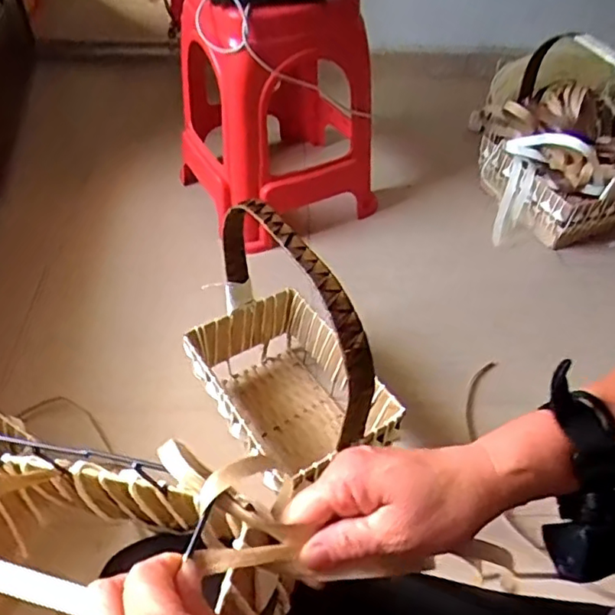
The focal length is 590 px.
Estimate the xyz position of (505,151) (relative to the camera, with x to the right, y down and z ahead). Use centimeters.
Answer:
(52.4, -41.1, 155.8)

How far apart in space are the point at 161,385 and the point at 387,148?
995 millimetres

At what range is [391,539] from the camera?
31.2 cm

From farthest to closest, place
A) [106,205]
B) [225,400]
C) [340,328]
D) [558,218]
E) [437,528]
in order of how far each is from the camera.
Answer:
1. [106,205]
2. [558,218]
3. [225,400]
4. [340,328]
5. [437,528]

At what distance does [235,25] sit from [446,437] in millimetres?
887

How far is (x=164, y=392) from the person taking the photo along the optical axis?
1.149 m

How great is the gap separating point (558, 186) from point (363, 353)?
0.984 metres

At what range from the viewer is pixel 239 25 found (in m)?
1.139

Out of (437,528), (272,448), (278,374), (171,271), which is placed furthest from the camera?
(171,271)

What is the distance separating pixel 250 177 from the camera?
131.9cm

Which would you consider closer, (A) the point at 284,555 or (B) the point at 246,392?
(A) the point at 284,555

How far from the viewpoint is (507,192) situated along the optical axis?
157.9 cm

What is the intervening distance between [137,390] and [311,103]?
911 mm

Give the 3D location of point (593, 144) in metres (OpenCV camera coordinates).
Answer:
(0.662, -0.376, 1.364)

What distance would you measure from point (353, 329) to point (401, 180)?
50.07 inches

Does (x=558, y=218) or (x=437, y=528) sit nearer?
(x=437, y=528)

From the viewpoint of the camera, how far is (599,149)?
1.370m

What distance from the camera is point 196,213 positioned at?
1590mm

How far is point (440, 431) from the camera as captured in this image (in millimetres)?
1099

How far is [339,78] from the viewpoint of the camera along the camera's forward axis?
1.397 metres

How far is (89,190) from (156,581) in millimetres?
1798

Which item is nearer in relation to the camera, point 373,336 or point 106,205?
point 373,336

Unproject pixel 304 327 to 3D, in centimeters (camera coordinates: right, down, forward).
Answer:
(-0.7, 3.8, 113.5)
